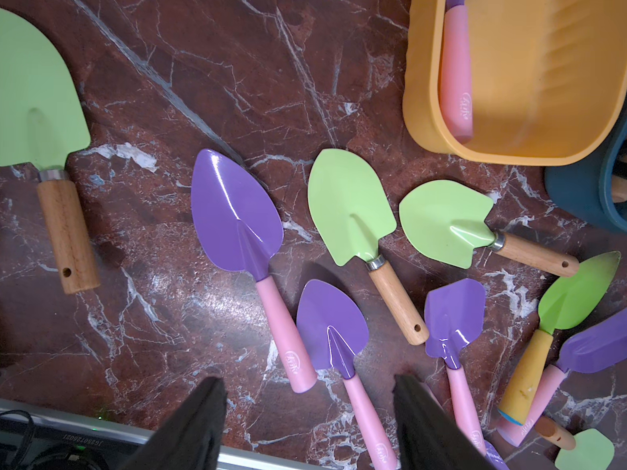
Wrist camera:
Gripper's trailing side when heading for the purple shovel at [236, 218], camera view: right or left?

right

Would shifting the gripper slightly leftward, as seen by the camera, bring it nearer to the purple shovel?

yes

